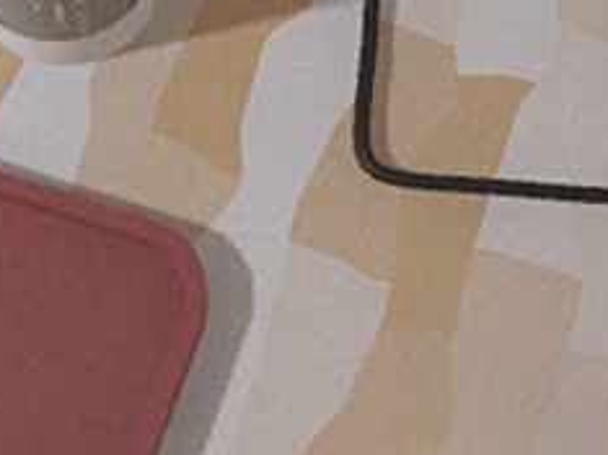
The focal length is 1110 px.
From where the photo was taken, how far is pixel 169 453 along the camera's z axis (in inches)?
12.19

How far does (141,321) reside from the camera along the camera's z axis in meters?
0.320

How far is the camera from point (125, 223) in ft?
1.063

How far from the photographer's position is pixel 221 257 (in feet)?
1.091

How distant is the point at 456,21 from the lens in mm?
367

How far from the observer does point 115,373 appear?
314mm

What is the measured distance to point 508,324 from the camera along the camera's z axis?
0.330 metres

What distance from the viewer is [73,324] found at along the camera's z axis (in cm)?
31.9
